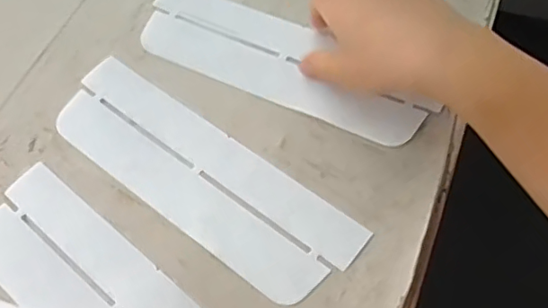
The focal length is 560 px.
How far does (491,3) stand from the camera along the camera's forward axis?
16.44 inches

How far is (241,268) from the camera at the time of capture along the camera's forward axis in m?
0.33

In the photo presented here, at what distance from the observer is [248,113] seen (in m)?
0.38

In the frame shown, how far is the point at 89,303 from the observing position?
0.32 m

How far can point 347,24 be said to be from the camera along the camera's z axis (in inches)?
12.98

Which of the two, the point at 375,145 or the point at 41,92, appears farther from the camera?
the point at 41,92

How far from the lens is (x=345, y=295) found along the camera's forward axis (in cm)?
31.4

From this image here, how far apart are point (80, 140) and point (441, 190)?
240mm

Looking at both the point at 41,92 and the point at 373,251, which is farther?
the point at 41,92

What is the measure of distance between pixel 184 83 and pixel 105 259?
13.6 cm

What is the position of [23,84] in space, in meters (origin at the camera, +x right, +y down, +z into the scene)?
(-0.182, -0.050, 0.408)

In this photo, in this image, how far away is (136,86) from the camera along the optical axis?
1.310 ft

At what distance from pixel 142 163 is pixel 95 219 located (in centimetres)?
4.7

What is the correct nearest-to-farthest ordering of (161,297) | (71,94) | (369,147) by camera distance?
(161,297), (369,147), (71,94)

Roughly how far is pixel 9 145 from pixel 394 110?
263 mm

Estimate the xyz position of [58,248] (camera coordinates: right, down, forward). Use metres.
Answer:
(-0.133, 0.058, 0.342)

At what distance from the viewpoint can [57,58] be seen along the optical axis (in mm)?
419

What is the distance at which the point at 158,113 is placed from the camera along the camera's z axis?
1.268 ft

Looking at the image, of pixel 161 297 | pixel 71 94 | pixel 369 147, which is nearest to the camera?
pixel 161 297

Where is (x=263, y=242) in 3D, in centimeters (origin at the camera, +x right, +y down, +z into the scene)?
(-0.6, 5.4, 33.6)

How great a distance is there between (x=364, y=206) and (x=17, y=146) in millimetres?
237

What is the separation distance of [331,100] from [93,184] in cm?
16.7
